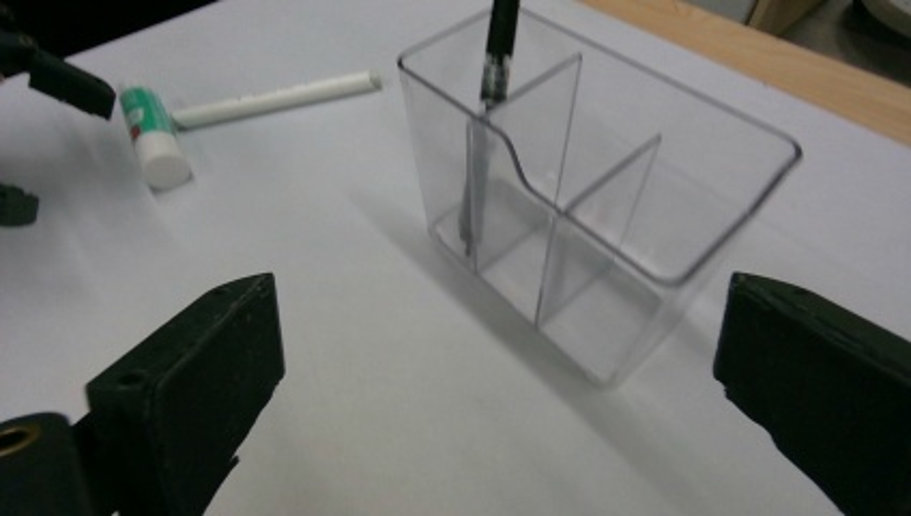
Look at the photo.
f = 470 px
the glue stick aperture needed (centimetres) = 2
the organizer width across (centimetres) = 13
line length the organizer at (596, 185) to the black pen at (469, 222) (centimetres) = 7
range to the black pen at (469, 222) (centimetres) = 21
